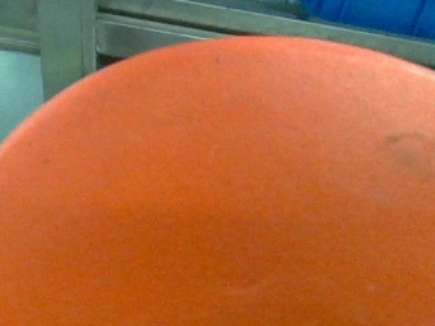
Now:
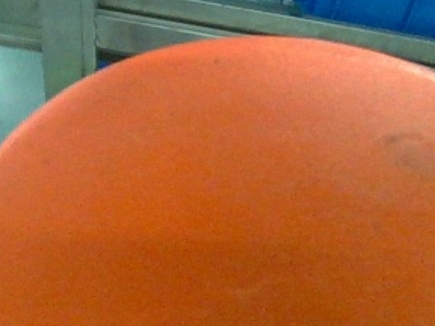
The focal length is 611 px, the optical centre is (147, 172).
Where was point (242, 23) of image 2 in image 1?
[247, 26]
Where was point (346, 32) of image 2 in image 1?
[354, 36]
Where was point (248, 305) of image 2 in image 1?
moved
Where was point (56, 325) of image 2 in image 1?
moved
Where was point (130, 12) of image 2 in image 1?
[132, 15]
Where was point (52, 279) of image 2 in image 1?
moved
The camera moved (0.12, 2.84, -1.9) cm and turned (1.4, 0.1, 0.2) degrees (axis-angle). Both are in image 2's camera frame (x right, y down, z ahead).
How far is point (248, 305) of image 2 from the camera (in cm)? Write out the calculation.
Same point in image 1: it moved, so can't triangulate
Estimated depth ≈ 6.2 cm
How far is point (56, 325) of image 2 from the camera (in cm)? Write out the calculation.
Same point in image 1: it moved, so can't triangulate
Estimated depth ≈ 6.3 cm
